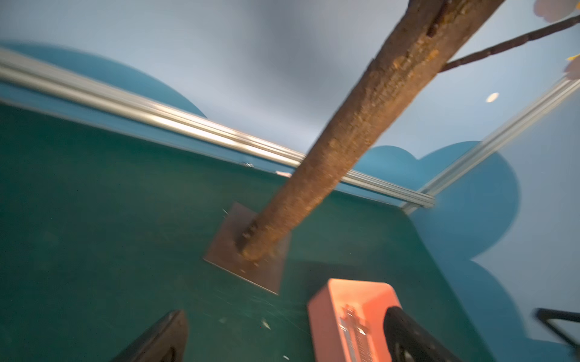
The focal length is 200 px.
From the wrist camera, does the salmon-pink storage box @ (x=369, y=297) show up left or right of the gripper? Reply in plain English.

Relative to the gripper, the salmon-pink storage box @ (x=369, y=297) is on the right.

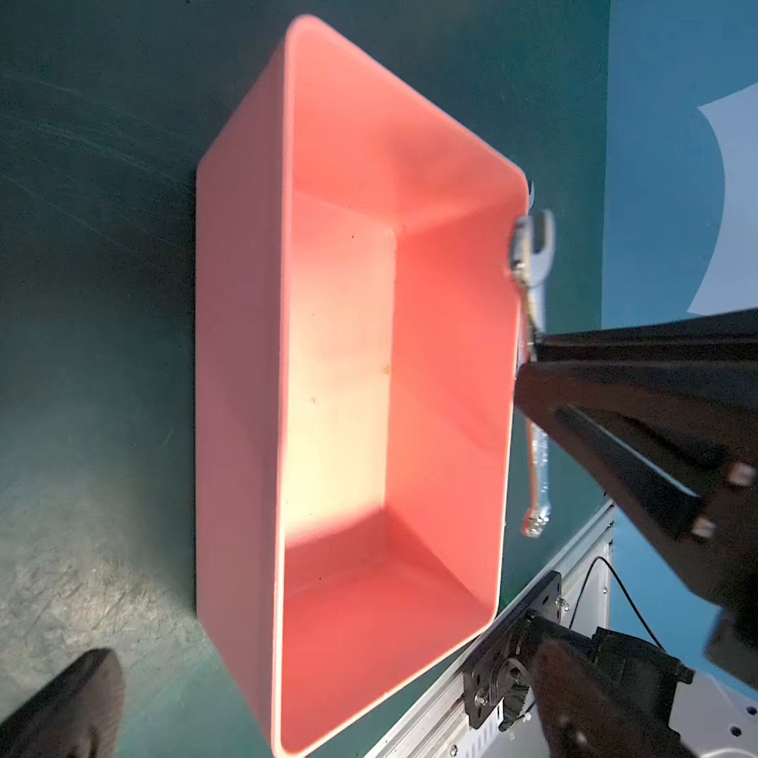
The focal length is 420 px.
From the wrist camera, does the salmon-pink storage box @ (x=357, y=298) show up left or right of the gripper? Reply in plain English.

Relative to the gripper, the salmon-pink storage box @ (x=357, y=298) is on the right.

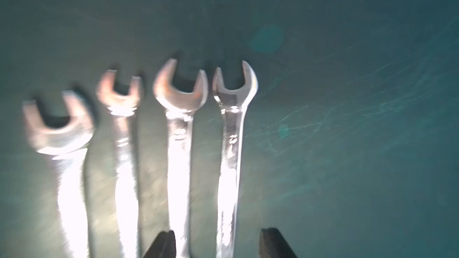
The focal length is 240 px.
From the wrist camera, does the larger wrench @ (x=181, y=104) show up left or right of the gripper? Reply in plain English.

Relative to the gripper, the larger wrench @ (x=181, y=104) is on the left.

